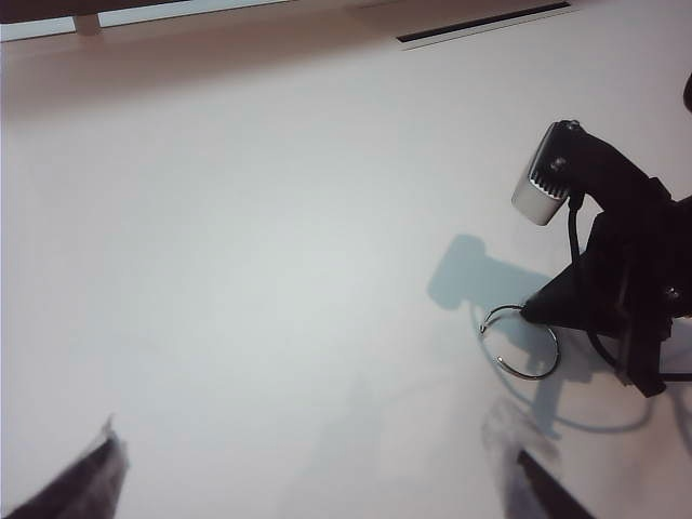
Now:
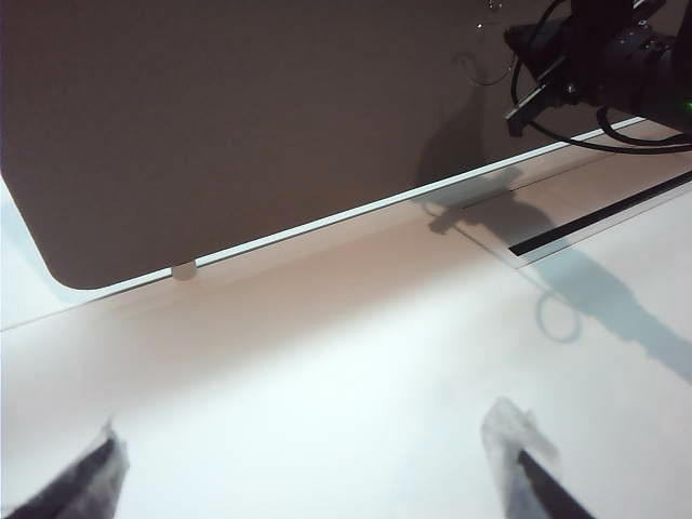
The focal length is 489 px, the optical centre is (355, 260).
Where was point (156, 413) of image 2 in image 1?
[66, 117]
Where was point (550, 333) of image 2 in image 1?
[423, 90]
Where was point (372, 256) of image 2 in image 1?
[271, 33]
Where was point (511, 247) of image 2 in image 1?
[398, 36]
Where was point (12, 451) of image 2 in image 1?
out of view
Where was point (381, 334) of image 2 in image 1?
[276, 82]
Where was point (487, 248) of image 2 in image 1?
[375, 34]
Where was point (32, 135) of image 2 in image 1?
out of view
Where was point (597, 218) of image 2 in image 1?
[474, 24]
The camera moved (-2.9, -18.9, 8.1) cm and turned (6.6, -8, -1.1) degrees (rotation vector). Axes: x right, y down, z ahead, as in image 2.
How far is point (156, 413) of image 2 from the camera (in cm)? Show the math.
In image 1: (66, 117)
Lens distortion: small
Without the rotation = (66, 117) rotated by (-6.6, 8, 1.1) degrees = (160, 179)
Parallax in y = 179 - 413 = -234 px
Pixels from centre = 179 - 260 = -81 px
Depth = (focal length * move down - pixels from centre * move ahead) / parallax = (489 * (-18.9) - (-81) * 8.1) / (-234) = (-9242.1 - (-656.1)) / (-234) = -8586 / (-234) = 36.7 cm
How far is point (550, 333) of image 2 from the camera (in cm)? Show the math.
In image 1: (423, 90)
Lens distortion: small
Without the rotation = (423, 90) rotated by (-6.6, 8, 1.1) degrees = (494, 149)
Parallax in y = 149 - 333 = -184 px
Pixels from centre = 149 - 260 = -111 px
Depth = (focal length * move down - pixels from centre * move ahead) / parallax = (489 * (-18.9) - (-111) * 8.1) / (-184) = (-9242.1 - (-899.1)) / (-184) = -8343 / (-184) = 45.3 cm
